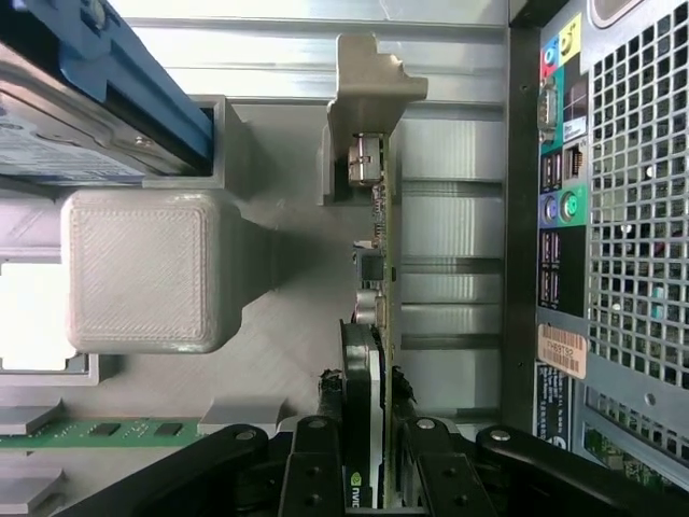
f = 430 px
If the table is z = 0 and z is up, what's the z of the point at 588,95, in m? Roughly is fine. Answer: 0.06m
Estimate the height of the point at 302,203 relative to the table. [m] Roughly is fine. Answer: 0.00m
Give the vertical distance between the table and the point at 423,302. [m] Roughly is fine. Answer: 0.00m
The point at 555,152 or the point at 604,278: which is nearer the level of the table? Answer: The point at 555,152
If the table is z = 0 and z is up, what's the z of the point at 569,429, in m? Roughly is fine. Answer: 0.02m
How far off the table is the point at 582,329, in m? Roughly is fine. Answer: 0.05m
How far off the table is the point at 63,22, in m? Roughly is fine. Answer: 0.14m
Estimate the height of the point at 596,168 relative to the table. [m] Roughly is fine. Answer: 0.06m
